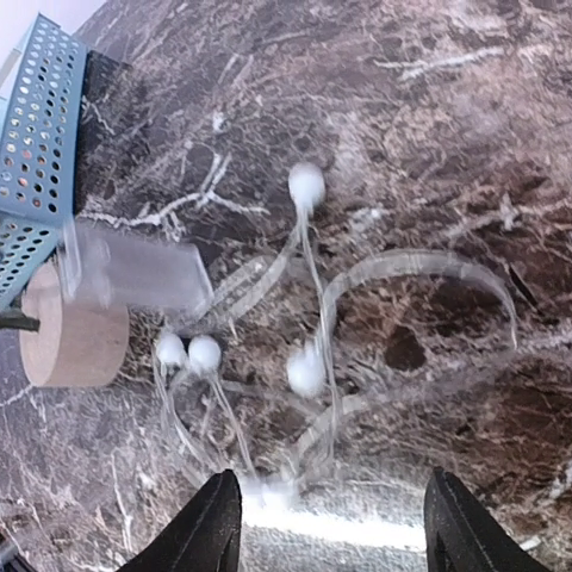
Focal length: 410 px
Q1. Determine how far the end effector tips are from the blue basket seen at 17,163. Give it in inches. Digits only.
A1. 12.9

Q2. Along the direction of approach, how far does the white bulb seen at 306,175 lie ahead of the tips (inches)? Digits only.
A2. 4.9

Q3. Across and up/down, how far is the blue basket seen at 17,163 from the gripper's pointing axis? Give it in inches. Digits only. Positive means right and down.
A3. [-9.8, -2.7]

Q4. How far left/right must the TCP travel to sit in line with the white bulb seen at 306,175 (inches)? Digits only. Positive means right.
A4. -0.5

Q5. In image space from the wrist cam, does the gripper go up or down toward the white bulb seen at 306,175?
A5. up

